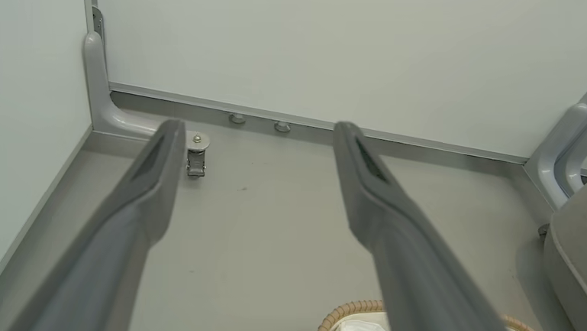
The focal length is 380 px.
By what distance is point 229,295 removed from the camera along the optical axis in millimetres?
532

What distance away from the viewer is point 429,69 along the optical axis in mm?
673

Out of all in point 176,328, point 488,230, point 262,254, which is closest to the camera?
point 176,328

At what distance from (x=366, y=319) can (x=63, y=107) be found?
0.444m

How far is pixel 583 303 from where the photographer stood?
57.3 centimetres

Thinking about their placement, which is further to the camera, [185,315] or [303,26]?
[303,26]

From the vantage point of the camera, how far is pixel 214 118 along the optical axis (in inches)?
30.08

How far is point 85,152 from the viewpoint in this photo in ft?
2.017

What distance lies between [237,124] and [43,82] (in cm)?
42.1

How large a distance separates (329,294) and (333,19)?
16.48 inches

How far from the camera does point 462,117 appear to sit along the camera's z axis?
751 millimetres

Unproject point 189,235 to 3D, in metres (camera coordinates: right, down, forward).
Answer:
(-0.158, 0.106, 0.574)

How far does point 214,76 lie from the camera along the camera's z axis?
0.652 meters

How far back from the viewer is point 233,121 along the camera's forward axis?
774mm

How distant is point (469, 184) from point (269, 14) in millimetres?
554

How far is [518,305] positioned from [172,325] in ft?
1.734

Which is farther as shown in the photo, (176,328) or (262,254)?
(262,254)

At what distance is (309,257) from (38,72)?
0.455 meters

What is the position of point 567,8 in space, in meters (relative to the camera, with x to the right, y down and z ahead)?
(0.436, -0.250, 0.607)

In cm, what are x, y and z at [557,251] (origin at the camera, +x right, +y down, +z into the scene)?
(39.3, 12.6, 61.9)

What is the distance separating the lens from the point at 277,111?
2.357ft

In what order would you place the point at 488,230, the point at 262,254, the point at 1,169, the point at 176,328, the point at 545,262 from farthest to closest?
the point at 488,230 > the point at 545,262 > the point at 262,254 > the point at 176,328 > the point at 1,169

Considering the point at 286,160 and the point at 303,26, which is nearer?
the point at 303,26
